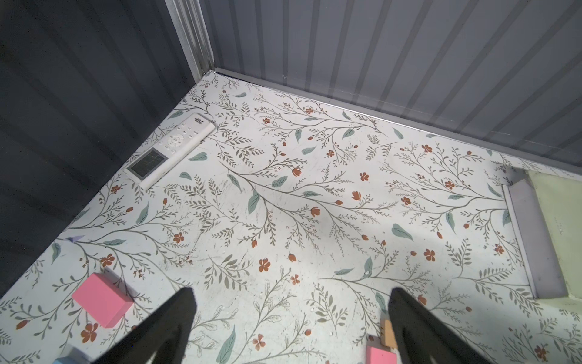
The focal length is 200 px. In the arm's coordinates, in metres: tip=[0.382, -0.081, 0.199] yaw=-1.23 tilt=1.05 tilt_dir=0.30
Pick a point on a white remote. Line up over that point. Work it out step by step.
White remote: pixel (172, 150)
Going straight down, the gripper lands at: (280, 313)
Offset right in the image ≈ -0.188 m
Offset up in the image ≈ 0.217 m
Image right, in the arm's axes = (cos(yaw), sin(yaw)) = (cos(-1.23), sin(-1.23)) = (0.334, -0.942)
Image up, in the arm's axes = (-sin(yaw), cos(yaw)) = (0.942, 0.334)
Move = offset right × image right + offset up × image up = -0.188 × (0.334, -0.942) + 0.217 × (0.942, 0.334) = (0.142, 0.250) m
New position = tip + move = (0.382, -0.081) + (0.142, 0.250) = (0.524, 0.169) m
Length of the move = √(0.142² + 0.250²) = 0.288 m
Lined up before the move (within 0.02 m)? 0.288 ≥ 0.02, so no
